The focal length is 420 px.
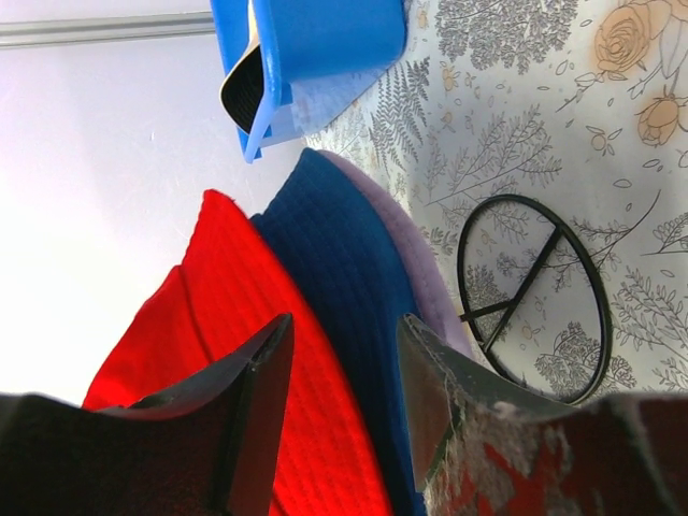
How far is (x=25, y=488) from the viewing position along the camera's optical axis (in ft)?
0.10

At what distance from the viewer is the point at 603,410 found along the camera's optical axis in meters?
0.04

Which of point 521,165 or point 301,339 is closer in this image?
point 301,339

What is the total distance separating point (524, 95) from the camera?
23.9 centimetres

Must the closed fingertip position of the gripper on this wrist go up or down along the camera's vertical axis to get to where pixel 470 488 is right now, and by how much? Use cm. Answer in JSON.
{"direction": "down", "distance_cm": 1.8}

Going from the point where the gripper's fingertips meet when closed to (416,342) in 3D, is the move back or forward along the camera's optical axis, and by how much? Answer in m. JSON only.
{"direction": "back", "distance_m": 0.037}

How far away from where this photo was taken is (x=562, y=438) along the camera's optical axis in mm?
42

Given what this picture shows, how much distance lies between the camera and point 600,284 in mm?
216

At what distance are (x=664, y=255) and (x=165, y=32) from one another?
87.9 centimetres

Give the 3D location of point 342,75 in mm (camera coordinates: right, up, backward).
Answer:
(-5, 158, -355)

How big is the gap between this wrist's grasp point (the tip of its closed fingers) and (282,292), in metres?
0.03

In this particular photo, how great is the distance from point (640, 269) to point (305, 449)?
0.17 meters

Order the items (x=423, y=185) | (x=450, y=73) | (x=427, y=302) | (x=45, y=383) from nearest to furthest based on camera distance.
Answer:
(x=427, y=302)
(x=450, y=73)
(x=423, y=185)
(x=45, y=383)

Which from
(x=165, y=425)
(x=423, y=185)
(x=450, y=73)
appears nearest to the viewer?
(x=165, y=425)

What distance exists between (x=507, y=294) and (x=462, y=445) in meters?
0.25

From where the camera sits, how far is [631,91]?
0.588 feet

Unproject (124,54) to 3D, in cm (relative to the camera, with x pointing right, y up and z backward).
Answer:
(-41.6, 38.8, -77.4)

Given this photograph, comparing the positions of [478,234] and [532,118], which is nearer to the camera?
[532,118]

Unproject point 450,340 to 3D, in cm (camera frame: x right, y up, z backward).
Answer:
(3.8, -2.8, -15.5)

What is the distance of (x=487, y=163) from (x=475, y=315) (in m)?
0.12

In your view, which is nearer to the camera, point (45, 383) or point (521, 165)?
point (521, 165)

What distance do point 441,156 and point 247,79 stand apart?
374 millimetres

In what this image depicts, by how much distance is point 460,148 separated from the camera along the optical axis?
0.31m

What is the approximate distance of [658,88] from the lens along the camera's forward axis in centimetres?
16.8

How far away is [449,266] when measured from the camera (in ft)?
1.20

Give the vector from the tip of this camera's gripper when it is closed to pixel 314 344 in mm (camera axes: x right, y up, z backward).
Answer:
(-12, -12, -10)

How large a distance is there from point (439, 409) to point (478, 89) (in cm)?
24.9
